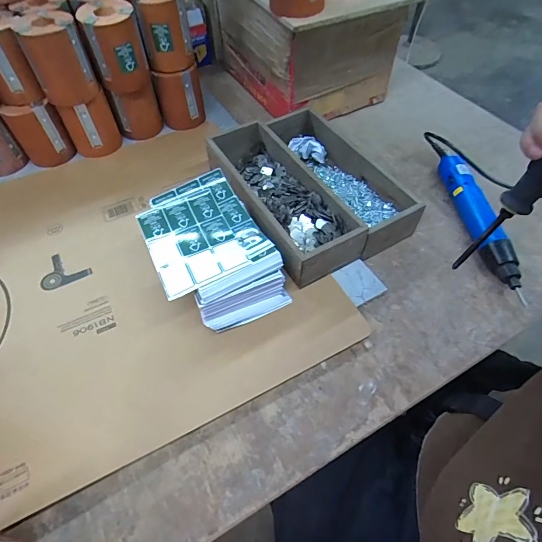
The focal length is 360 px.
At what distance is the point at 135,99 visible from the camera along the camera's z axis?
23.16 inches

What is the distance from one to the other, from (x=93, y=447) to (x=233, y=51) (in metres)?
0.75

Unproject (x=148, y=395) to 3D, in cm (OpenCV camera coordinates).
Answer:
(-13.2, 13.3, 38.4)

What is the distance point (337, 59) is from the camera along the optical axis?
1.981ft

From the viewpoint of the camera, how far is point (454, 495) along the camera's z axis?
237 mm

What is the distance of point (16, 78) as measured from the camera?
516 millimetres

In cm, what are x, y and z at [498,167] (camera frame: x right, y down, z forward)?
(38.9, -17.8, 61.7)

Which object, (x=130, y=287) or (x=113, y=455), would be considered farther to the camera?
(x=130, y=287)

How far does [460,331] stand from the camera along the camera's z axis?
0.45 m

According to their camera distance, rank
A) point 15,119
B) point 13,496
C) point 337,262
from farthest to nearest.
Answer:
point 15,119 > point 337,262 > point 13,496

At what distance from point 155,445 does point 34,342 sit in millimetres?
198

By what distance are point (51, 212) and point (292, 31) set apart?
1.518 feet

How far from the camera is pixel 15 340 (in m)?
0.42

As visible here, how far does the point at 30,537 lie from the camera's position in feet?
1.09

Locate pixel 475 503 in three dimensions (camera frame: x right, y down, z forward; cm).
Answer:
(12.3, 14.0, 21.9)

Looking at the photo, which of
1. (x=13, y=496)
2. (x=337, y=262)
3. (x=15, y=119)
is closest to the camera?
(x=13, y=496)

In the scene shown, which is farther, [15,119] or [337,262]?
[15,119]

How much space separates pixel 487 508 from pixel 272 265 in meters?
0.28

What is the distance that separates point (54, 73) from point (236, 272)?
40.5 cm

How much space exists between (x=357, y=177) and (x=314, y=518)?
474mm

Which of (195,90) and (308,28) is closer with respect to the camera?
(308,28)

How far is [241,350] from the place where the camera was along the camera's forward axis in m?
0.43

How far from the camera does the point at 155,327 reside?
43.9cm
